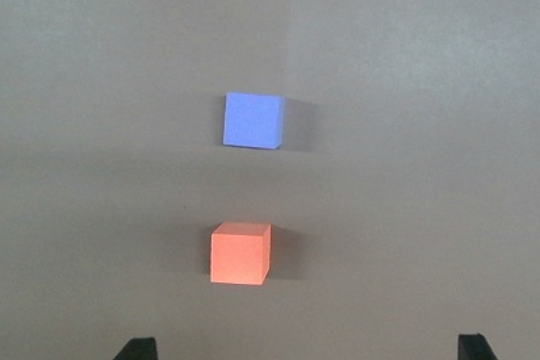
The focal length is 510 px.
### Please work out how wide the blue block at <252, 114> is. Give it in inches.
about 2.6 in

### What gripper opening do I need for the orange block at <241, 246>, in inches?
about 2.7 in

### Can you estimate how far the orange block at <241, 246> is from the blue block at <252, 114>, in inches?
about 6.1 in

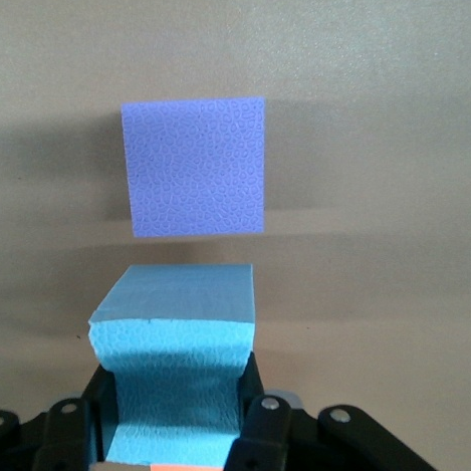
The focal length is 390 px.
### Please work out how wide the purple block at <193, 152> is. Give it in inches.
about 2.3 in

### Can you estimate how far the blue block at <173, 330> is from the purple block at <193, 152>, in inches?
about 2.9 in

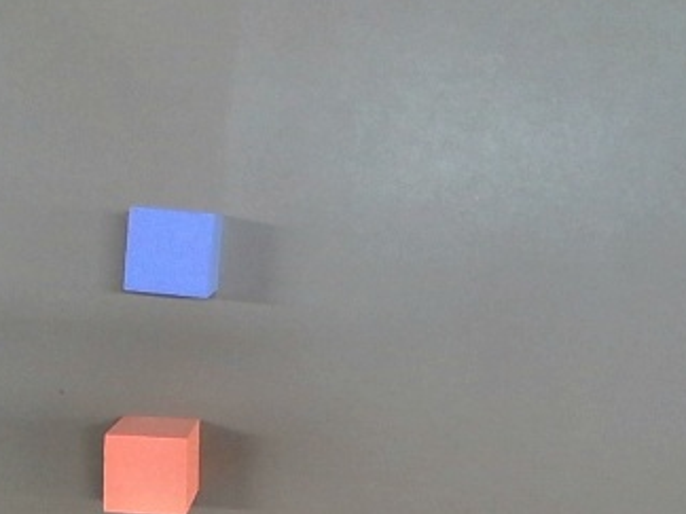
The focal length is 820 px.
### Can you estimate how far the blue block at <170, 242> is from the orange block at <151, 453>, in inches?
about 6.1 in

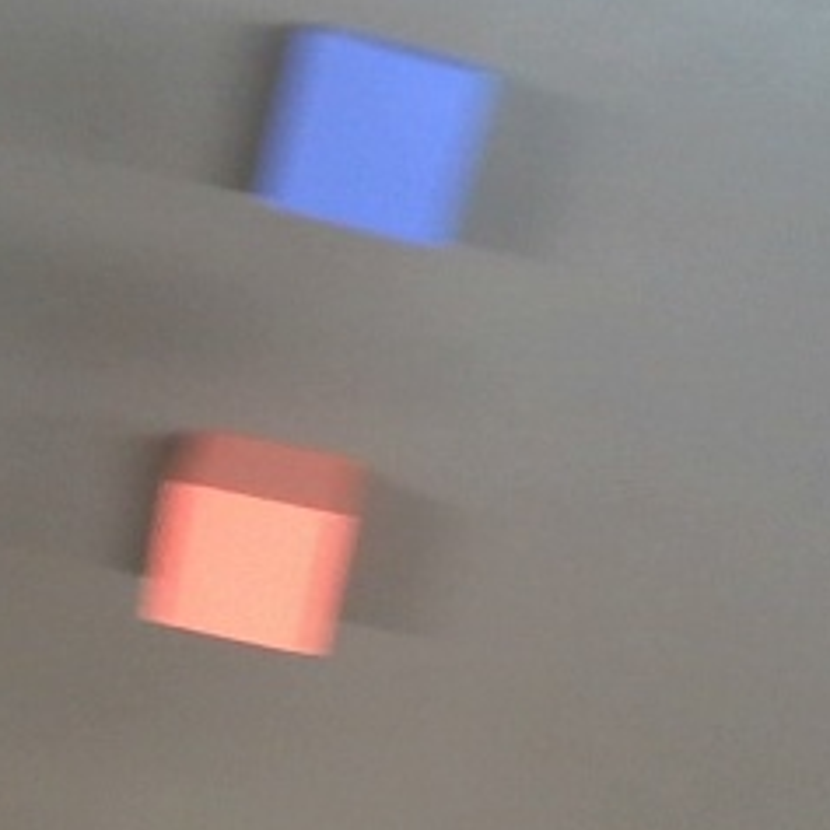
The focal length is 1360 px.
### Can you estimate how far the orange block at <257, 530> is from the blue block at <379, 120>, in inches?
about 6.1 in

